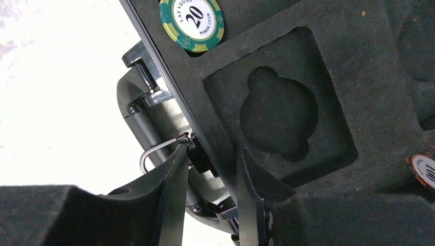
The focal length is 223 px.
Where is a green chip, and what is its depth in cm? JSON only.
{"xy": [191, 23], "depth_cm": 11.9}
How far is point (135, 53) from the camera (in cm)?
12.8
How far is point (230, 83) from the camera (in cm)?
13.5
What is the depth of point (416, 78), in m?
0.14
